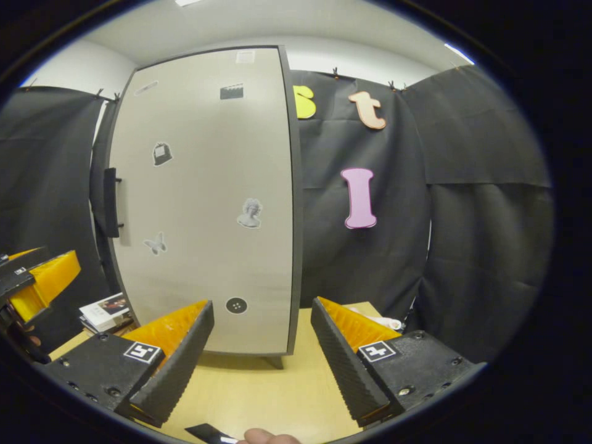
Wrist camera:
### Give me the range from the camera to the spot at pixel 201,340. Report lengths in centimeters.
About 9.9 centimeters from the camera.

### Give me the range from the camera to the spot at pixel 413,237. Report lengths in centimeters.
About 89.0 centimeters from the camera.

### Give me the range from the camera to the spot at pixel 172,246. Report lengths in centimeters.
About 26.4 centimeters from the camera.

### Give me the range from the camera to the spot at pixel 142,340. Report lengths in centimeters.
About 6.2 centimeters from the camera.

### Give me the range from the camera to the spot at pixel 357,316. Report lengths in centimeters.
About 11.4 centimeters from the camera.

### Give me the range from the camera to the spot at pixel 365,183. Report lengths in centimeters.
About 85.5 centimeters from the camera.

